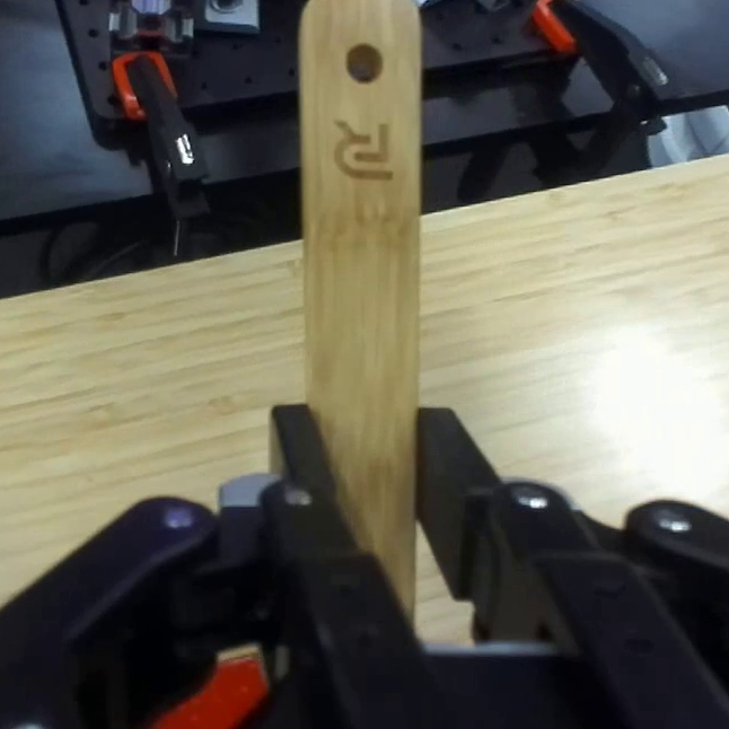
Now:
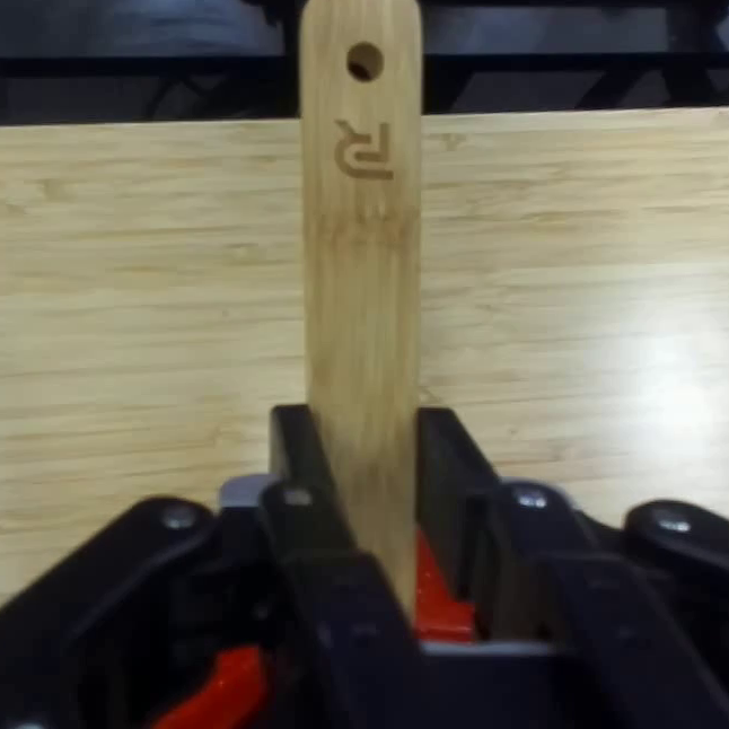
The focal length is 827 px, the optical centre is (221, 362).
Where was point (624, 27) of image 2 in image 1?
[474, 111]
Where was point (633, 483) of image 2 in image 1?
hidden
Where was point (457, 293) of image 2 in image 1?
hidden
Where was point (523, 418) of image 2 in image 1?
hidden
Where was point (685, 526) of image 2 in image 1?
on the gripper
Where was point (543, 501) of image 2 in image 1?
on the gripper
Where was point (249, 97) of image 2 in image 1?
[132, 233]
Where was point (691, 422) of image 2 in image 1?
hidden
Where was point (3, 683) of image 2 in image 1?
on the gripper
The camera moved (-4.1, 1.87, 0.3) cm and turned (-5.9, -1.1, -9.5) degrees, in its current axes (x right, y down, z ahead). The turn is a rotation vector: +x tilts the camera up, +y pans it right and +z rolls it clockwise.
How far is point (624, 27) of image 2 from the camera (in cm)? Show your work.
Match in image 1: (474, 111)
Lens distortion: small
Corrected for the turn = (474, 111) rotated by (5.9, 1.1, 9.5) degrees = (548, 62)
Parallax in x = 548 - 624 = -76 px
Pixels from centre = 548 - 221 = 327 px
Depth = (focal length * move right - pixels from centre * move ahead) / parallax = (827 * (-4.1) - 327 * 0.3) / (-76) = (-3390.7 - 98.1) / (-76) = -3488.8 / (-76) = 45.9 cm
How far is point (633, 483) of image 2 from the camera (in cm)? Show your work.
Match in image 1: hidden, so can't triangulate
Estimated depth: about 25.9 cm
